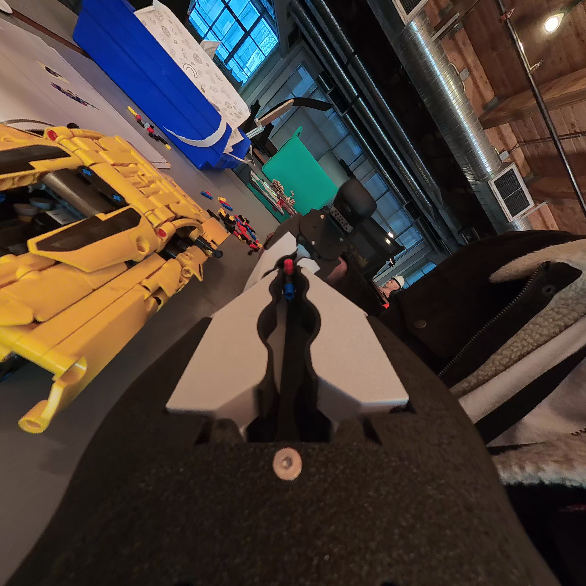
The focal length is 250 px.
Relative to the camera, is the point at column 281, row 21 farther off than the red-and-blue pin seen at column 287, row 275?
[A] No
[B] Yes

B

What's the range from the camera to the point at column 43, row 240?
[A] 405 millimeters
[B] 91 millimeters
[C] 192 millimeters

B

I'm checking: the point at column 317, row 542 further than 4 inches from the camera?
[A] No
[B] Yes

A

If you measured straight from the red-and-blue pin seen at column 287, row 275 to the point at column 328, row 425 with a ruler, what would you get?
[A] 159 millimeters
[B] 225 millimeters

A

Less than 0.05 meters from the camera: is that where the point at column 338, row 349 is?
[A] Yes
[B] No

B

